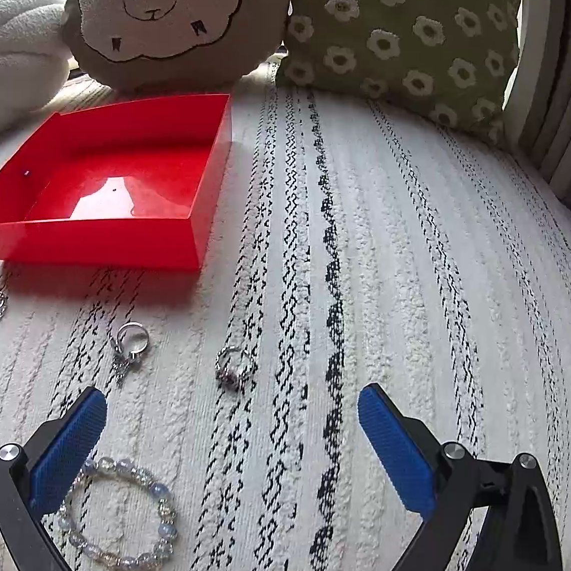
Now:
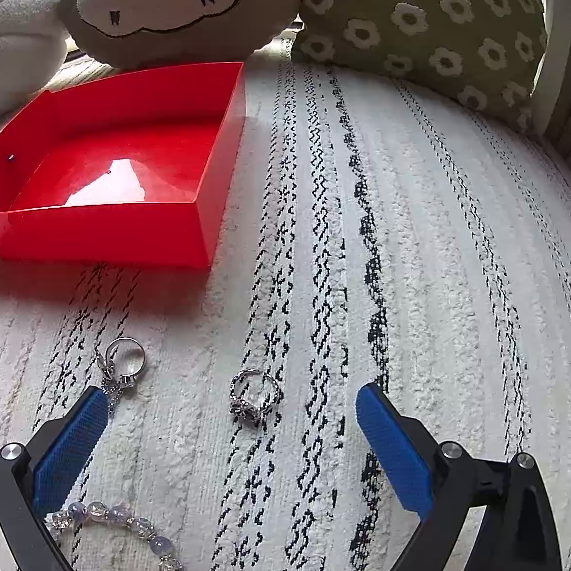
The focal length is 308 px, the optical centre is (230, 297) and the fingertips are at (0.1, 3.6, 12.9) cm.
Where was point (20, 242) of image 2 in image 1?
[37, 248]
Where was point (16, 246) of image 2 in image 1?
[33, 252]
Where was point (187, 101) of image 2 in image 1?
[181, 128]
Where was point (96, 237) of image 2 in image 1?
[108, 244]
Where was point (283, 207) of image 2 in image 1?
[260, 221]
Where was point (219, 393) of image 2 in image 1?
[207, 366]
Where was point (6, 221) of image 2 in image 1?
[23, 230]
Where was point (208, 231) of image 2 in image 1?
[199, 241]
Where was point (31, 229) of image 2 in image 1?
[49, 238]
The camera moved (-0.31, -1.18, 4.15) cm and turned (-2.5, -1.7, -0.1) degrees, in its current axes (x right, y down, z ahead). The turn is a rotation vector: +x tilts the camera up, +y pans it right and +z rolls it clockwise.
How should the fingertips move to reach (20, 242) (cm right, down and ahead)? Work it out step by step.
In image 1: (37, 248)
Lens distortion: too large to triangulate
Depth by eye ≈ 16.0 cm
Right of the camera ≈ -13.3 cm
Down from the camera ≈ -3.5 cm
Offset = (right, down, depth) − fingertips = (-13.3, -3.5, 16.0) − (0.1, 3.6, 12.9) = (-13.4, -7.1, 3.1) cm
Would the fingertips close on that exact spot? no
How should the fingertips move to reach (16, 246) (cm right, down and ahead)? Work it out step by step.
In image 1: (33, 252)
Lens distortion: too large to triangulate
Depth by eye ≈ 16.6 cm
Right of the camera ≈ -14.1 cm
Down from the camera ≈ -3.4 cm
Offset = (right, down, depth) − fingertips = (-14.1, -3.4, 16.6) − (0.1, 3.6, 12.9) = (-14.2, -7.0, 3.7) cm
Would the fingertips close on that exact spot? no
